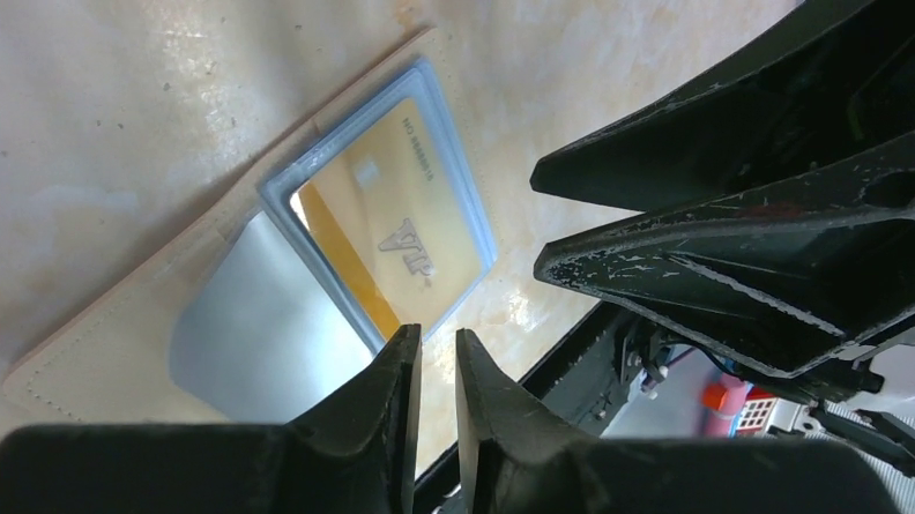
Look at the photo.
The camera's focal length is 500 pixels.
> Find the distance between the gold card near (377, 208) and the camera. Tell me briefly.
0.167 m, roughly.
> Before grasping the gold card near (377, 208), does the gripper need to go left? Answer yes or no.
yes
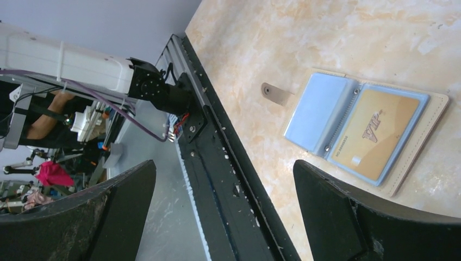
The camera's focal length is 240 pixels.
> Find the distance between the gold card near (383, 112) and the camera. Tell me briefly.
0.235 m, roughly.
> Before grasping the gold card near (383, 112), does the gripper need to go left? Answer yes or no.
no
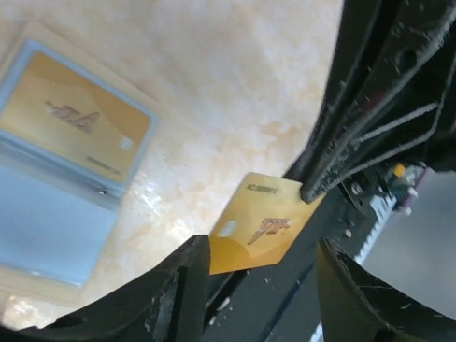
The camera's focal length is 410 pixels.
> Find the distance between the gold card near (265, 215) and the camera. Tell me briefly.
0.189 m, roughly.
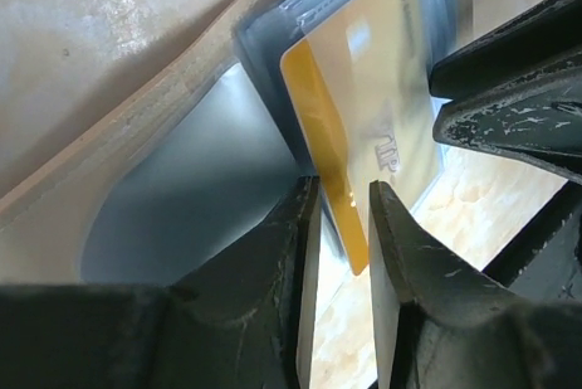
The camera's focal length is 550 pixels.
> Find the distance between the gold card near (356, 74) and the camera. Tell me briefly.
0.151 m, roughly.
